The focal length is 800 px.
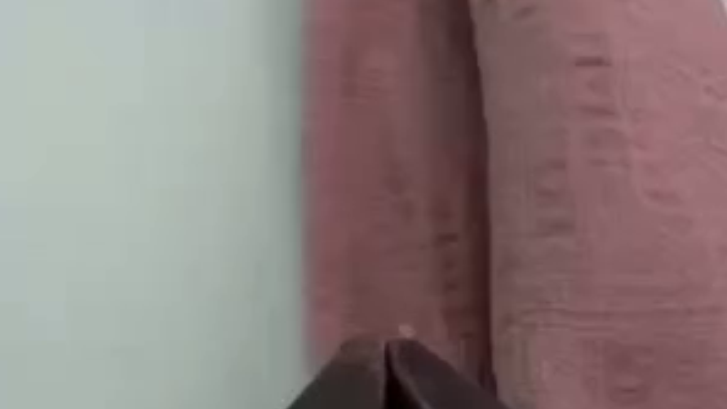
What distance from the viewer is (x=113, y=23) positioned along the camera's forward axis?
0.196m

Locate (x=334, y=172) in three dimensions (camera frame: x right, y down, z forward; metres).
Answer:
(-0.007, -0.007, 0.181)

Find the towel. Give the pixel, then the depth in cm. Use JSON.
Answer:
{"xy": [390, 160], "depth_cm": 18.1}

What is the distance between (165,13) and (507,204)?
4.04 inches

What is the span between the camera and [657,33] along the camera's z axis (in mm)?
177

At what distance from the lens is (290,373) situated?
16.6 cm

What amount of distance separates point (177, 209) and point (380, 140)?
49mm

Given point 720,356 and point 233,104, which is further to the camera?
point 233,104

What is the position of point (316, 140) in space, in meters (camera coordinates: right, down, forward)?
(-0.011, -0.015, 0.185)

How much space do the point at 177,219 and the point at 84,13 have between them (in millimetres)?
61

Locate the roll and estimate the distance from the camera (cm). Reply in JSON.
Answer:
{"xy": [644, 211], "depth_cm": 15.3}

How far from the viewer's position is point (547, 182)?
157mm

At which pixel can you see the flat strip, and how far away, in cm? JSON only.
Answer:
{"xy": [380, 292], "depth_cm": 16.8}

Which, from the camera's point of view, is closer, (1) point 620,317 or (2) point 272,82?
(1) point 620,317

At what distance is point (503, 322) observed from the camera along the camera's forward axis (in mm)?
150

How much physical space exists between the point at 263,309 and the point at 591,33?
91 millimetres

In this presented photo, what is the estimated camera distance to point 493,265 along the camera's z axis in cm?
15.8

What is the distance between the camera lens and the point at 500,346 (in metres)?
0.148

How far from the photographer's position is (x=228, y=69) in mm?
200
